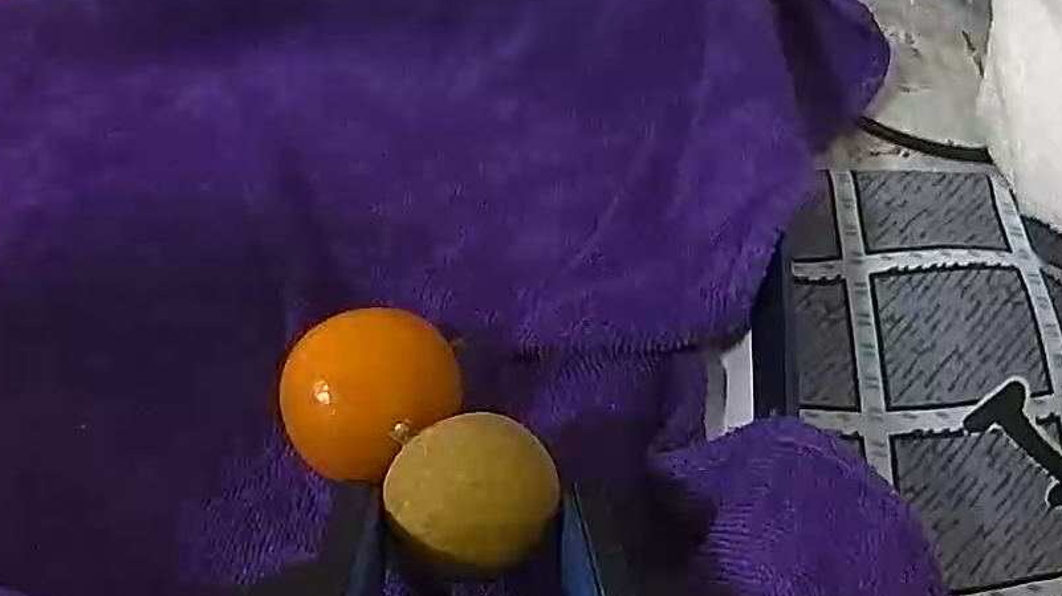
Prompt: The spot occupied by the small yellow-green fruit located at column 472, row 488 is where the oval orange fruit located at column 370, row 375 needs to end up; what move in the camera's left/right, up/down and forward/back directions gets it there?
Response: Right by 1.7 cm; down by 1.4 cm; back by 2.4 cm

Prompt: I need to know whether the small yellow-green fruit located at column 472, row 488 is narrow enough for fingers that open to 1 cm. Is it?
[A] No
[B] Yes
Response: A

